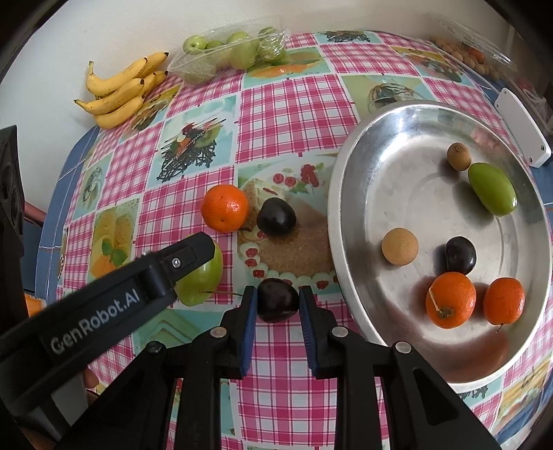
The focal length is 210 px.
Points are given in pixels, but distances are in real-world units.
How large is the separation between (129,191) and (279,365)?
0.27 m

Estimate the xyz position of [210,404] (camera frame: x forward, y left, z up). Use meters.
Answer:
(0.044, 0.018, -0.046)

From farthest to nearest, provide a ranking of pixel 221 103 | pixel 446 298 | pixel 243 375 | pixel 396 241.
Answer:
pixel 221 103, pixel 396 241, pixel 446 298, pixel 243 375

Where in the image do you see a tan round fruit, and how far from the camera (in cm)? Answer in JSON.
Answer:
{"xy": [400, 246], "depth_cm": 12.0}

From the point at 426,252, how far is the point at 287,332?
119 mm

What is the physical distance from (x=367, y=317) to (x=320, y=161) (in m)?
0.13

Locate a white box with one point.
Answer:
(522, 135)

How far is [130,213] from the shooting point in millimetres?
214

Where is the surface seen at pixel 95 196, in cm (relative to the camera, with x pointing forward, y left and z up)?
(25.8, 30.6, 7.1)

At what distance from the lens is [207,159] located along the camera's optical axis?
203 mm

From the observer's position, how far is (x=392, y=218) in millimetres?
143

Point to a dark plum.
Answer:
[460,255]

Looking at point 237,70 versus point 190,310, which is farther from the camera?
point 237,70

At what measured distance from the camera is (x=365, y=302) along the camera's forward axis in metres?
0.11

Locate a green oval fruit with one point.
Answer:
[491,189]

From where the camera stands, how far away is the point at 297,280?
14.9cm

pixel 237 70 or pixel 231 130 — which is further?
pixel 237 70

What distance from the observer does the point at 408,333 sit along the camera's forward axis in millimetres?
114

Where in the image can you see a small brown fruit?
(459,156)

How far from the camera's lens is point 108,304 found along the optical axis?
0.04 meters

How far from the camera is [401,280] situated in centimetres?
12.9

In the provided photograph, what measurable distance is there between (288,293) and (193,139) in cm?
20.8

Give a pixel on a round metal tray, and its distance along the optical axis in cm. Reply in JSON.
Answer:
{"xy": [359, 222], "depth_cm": 14.0}
